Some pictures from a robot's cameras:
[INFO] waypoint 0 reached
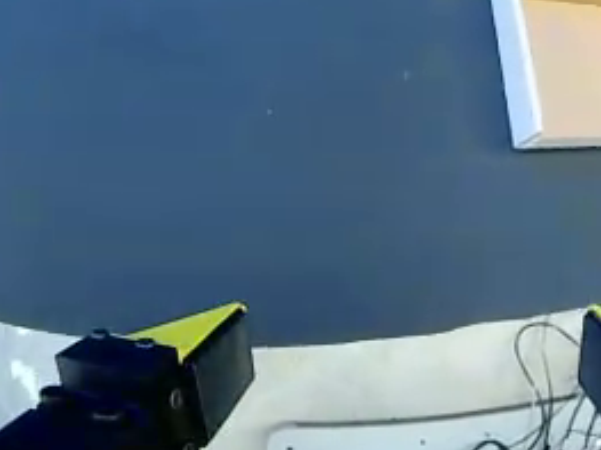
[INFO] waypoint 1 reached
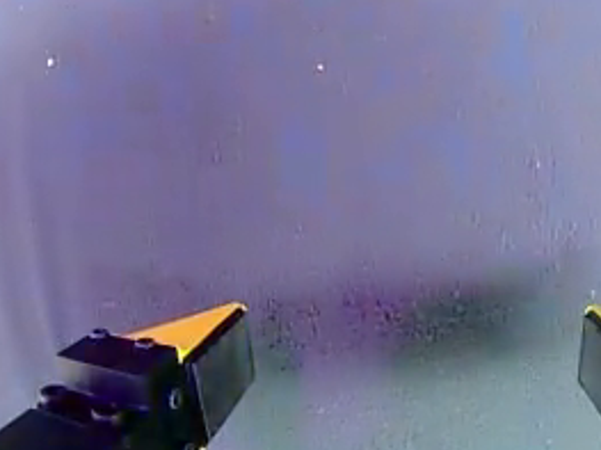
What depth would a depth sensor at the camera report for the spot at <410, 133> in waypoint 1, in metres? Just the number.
0.123
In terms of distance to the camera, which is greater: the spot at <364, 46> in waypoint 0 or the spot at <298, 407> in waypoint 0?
spot at <298, 407> in waypoint 0
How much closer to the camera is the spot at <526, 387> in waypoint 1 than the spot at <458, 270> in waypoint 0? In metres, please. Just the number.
0.200
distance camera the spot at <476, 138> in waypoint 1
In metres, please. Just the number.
0.119
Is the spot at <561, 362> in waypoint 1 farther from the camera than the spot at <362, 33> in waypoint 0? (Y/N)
N
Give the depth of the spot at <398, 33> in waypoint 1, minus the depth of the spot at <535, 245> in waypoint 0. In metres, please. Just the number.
-0.202
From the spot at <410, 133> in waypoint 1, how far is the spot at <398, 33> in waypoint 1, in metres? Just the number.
0.028
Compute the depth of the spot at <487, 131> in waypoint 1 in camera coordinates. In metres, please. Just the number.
0.118
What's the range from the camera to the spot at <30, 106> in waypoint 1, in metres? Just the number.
0.149
